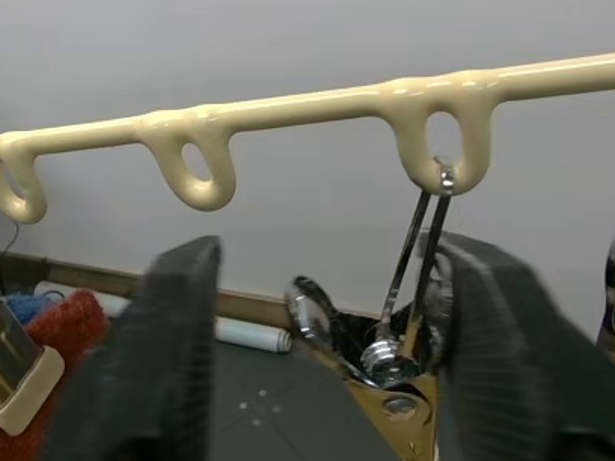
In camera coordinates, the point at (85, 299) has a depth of 13 centimeters.
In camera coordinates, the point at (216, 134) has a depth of 11 centimeters.
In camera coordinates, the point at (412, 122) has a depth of 10 centimeters.
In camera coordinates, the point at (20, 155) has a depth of 11 centimeters.
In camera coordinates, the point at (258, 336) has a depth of 116 centimeters.
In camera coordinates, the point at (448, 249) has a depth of 9 centimeters.
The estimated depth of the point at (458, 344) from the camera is 9 centimeters.
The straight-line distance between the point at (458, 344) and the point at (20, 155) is 9 centimeters.
